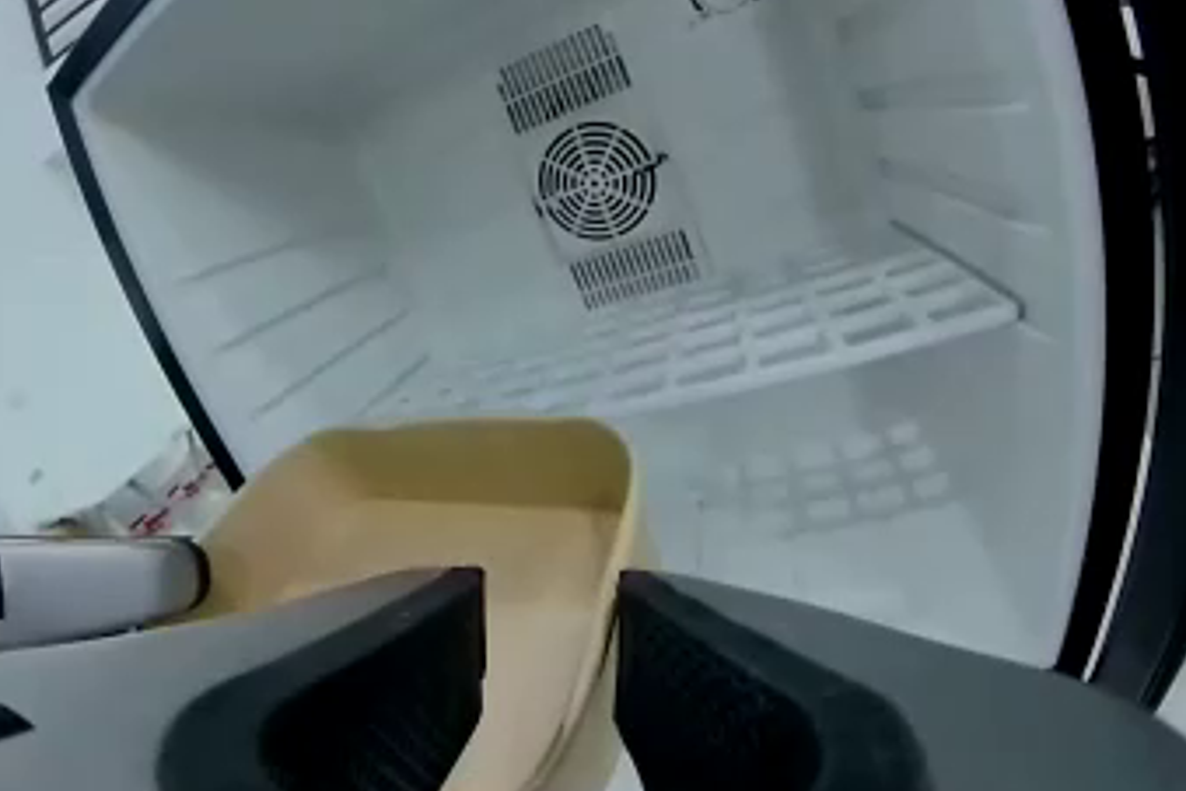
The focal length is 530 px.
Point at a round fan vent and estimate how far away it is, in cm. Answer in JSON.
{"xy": [599, 173], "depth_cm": 34.5}
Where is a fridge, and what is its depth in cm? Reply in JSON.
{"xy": [764, 36], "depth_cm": 29.4}
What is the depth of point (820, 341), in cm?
20.3
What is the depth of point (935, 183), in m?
0.206
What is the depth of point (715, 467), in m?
0.406
